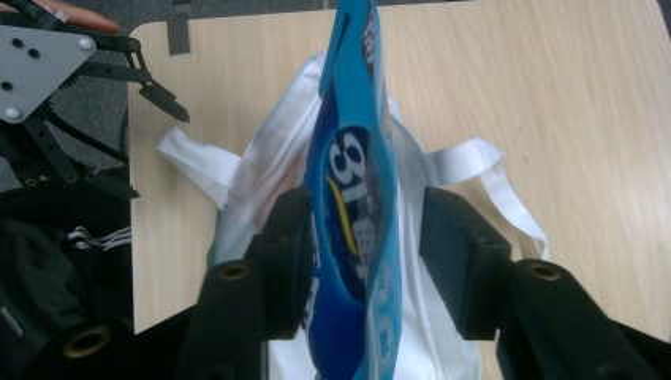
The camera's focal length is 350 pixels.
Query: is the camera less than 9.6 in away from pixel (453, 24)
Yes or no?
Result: No.
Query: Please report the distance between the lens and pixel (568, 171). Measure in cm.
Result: 34.7 cm.
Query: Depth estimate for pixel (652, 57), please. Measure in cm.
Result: 37.2 cm.
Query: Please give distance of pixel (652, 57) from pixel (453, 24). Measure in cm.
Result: 22.2 cm.
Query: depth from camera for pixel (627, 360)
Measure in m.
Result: 0.048 m.
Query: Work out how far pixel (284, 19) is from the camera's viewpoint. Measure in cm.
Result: 34.9 cm.
